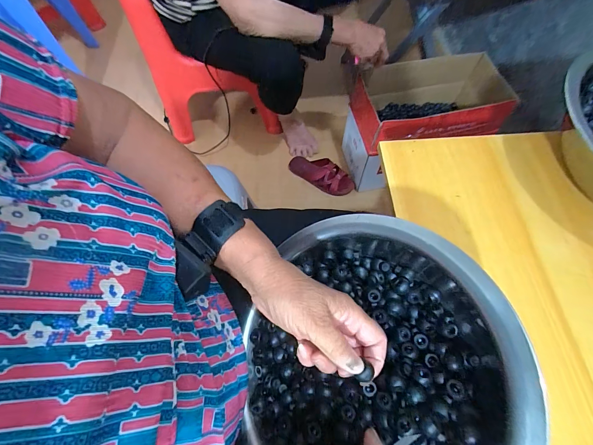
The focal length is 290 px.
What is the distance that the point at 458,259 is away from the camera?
0.25m

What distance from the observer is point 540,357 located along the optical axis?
0.33m

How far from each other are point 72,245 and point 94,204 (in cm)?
2.9

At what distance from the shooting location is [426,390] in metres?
0.27

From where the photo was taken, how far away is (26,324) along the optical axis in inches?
5.36

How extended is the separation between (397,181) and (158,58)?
2.643 feet

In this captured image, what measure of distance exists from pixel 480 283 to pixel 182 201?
0.882 ft

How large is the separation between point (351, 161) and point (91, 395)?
94.4 centimetres

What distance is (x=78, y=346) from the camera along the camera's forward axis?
6.04 inches

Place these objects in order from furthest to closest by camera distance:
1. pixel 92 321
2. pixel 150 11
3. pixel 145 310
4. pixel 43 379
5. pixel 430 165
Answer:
1. pixel 150 11
2. pixel 430 165
3. pixel 145 310
4. pixel 92 321
5. pixel 43 379

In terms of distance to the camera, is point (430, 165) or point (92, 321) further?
point (430, 165)

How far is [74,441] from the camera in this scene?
5.42 inches

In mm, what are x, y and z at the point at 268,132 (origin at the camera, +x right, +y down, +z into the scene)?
(-105, -337, 1088)

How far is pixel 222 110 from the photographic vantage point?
1186 mm

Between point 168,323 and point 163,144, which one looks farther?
point 163,144

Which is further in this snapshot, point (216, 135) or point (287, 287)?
point (216, 135)

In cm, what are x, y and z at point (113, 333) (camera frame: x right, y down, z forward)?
(-10.3, 6.2, 16.4)

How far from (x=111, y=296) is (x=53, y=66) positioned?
0.541 ft

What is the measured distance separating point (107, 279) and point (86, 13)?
5.661 feet

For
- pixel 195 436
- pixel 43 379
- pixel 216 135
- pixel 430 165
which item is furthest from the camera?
pixel 216 135

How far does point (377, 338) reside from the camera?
264 millimetres

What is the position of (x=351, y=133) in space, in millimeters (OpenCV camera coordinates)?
(173, -278, 912)

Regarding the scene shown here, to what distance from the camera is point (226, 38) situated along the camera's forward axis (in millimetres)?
681
